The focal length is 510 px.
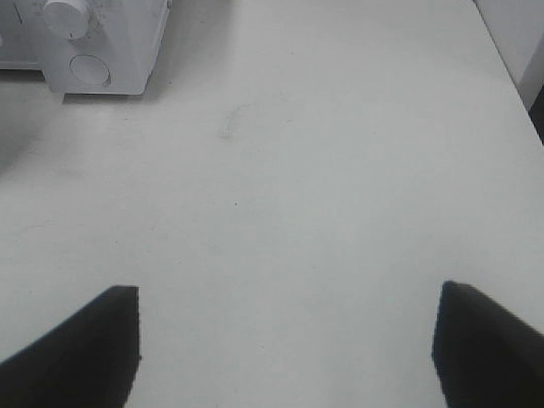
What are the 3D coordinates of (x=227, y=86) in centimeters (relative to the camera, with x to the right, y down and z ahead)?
(-4.8, -12.8, 55.2)

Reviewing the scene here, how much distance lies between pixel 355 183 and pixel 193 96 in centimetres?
20.1

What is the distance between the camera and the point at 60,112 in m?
0.52

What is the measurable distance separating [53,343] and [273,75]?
50.6 cm

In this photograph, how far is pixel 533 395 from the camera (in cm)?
8.0

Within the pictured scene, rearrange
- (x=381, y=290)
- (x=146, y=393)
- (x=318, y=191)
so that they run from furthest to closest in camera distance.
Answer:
(x=318, y=191), (x=381, y=290), (x=146, y=393)

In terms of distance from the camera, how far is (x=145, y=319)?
38.5 centimetres

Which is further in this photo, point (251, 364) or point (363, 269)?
point (363, 269)

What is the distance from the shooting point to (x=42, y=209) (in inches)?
17.61

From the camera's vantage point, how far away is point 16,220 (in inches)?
17.30

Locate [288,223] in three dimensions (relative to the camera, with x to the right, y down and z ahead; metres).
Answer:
(0.015, 0.017, 0.440)

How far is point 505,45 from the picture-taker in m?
0.59

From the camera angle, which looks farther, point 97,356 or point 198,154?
point 198,154

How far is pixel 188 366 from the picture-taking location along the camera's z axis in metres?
0.36

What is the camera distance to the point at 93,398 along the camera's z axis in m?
0.10

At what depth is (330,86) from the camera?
557 millimetres

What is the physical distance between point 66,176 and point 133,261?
11.7 centimetres

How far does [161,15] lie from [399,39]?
11.20 inches

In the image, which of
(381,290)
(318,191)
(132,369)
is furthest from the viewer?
(318,191)

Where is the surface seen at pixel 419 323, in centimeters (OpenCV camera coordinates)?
(11.1, 9.0, 38.4)

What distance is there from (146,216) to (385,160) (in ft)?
0.75

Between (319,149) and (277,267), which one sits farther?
(319,149)

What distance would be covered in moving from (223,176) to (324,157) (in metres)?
0.10
